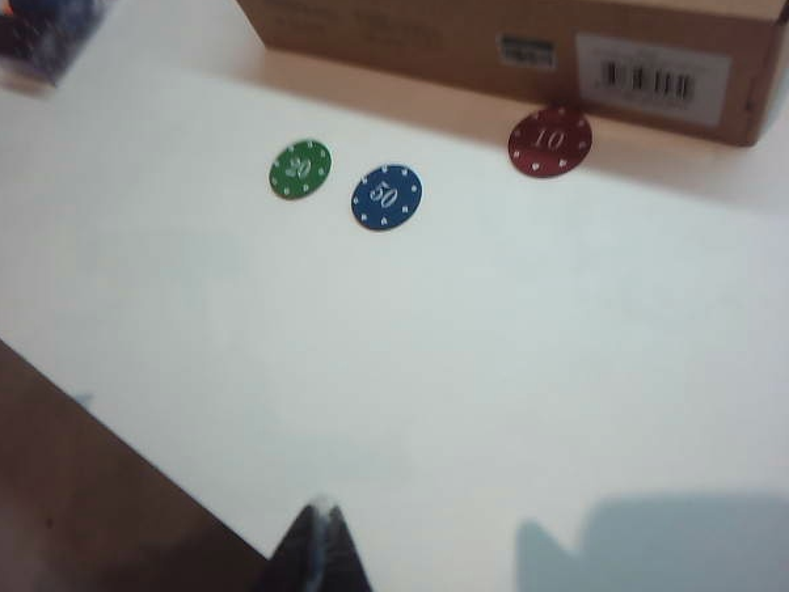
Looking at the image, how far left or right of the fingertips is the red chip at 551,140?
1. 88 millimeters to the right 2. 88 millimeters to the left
1. 88 millimeters to the right
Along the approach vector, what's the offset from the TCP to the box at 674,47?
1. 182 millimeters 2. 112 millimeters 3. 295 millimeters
1. 182 millimeters
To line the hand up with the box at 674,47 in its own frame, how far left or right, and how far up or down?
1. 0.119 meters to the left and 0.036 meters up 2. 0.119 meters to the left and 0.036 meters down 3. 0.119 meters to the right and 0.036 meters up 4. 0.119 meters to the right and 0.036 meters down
3. 0.119 meters to the right and 0.036 meters up
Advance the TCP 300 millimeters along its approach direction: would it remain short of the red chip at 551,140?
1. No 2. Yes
1. No
